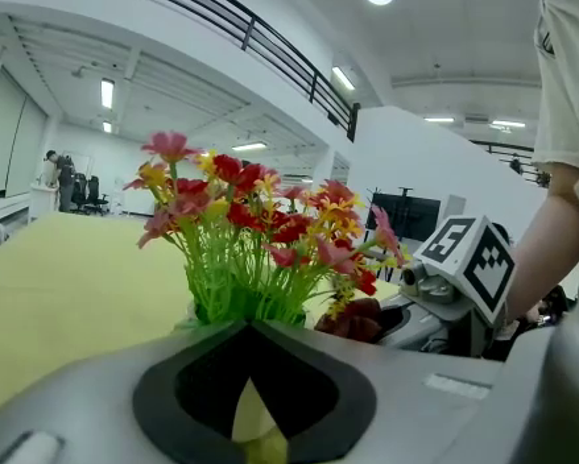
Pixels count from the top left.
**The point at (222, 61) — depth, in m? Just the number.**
1.748

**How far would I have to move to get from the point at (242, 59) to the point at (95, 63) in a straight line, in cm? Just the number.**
225.6

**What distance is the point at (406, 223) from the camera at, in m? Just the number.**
3.267

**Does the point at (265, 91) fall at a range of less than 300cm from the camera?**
yes

